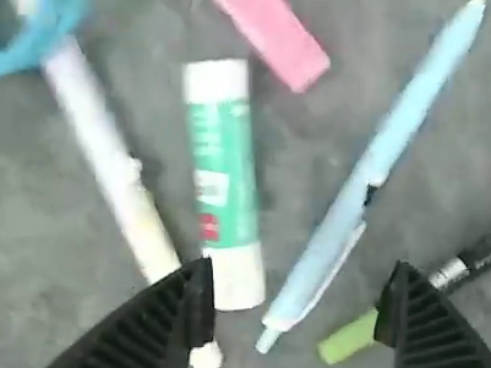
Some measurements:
**Question:** Estimate the distance from the camera to the green-and-white glue stick. [centimetres] Reply in plain English.
**Answer:** The green-and-white glue stick lies at roughly 18.2 centimeters from the camera.

**Question:** What does the green-and-white glue stick measure across in centimetres? Reply in plain English.
**Answer:** Measured across, the green-and-white glue stick comes to 2.1 centimeters.

**Question:** Estimate the distance from the camera to the light blue pen at x=375, y=179. [centimetres] Reply in plain English.
**Answer:** Looking through the camera, the light blue pen at x=375, y=179 is about 19.8 centimeters away.

**Question:** How long is the green-and-white glue stick from one end to the other in centimetres? Reply in plain English.
**Answer:** In real life, the green-and-white glue stick is about 8.4 centimeters long.

**Question:** If I'm looking through this camera, how far away is the pink eraser in centimetres? Reply in plain English.
**Answer:** The pink eraser lies at roughly 18.2 centimeters from the camera.

